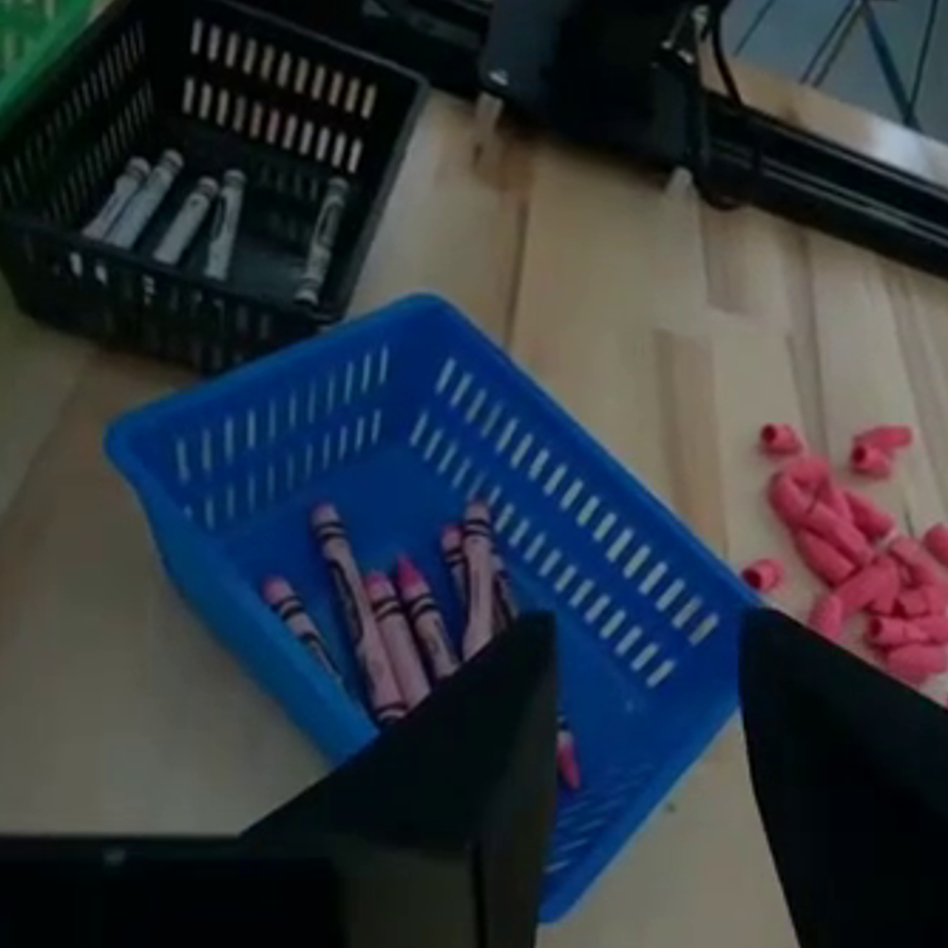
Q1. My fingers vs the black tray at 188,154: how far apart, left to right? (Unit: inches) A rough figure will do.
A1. Left: 6 inches.

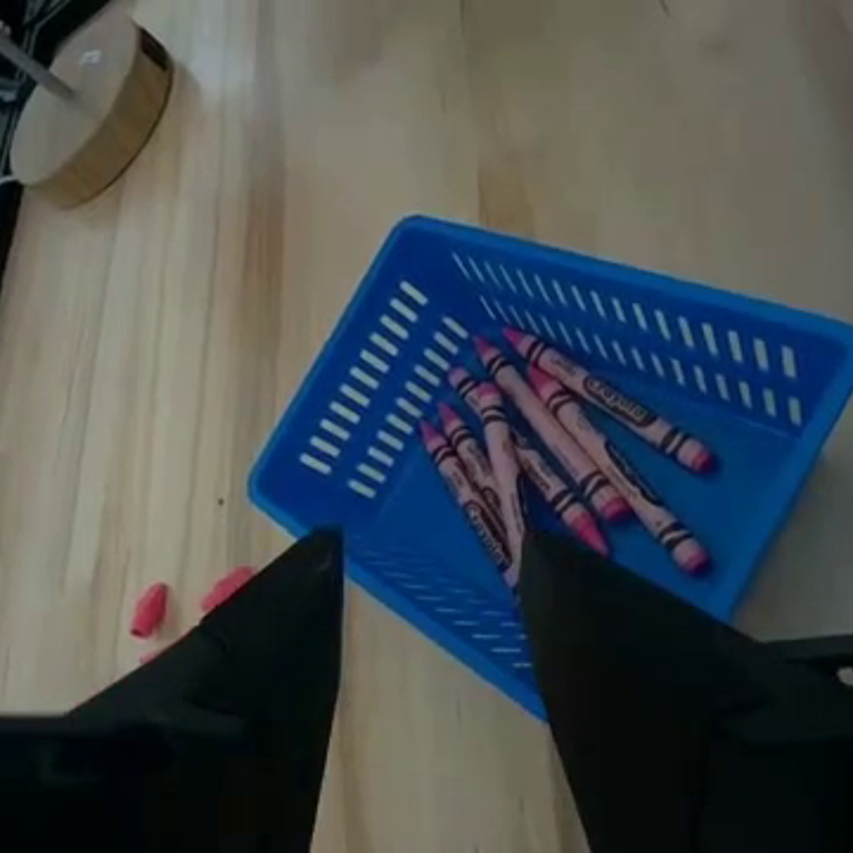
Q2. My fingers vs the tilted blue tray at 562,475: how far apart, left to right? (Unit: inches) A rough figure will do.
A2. Right: 2 inches.

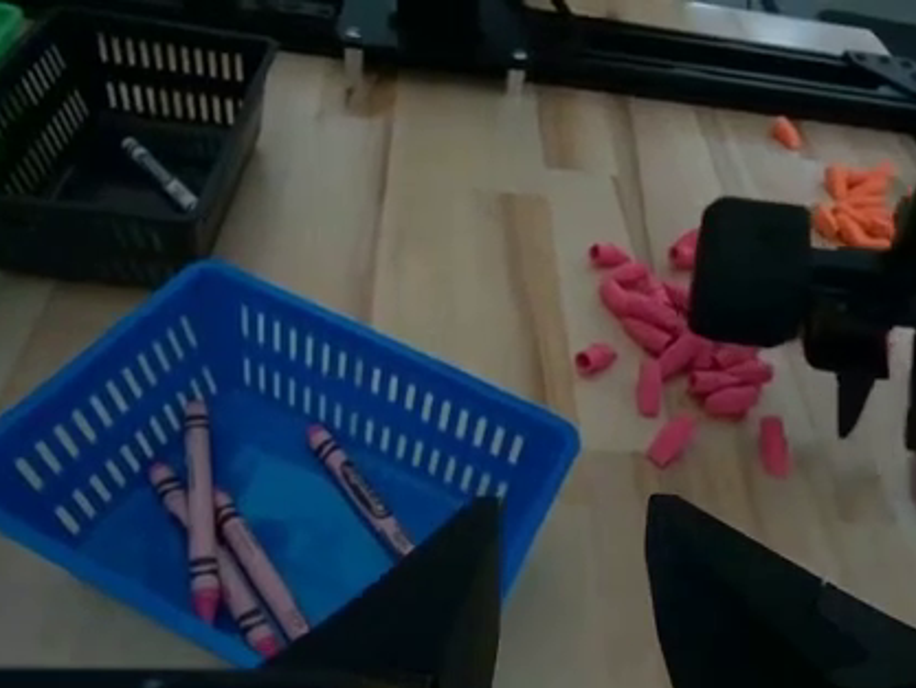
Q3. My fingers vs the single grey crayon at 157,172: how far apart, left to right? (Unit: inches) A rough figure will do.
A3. Left: 7 inches.

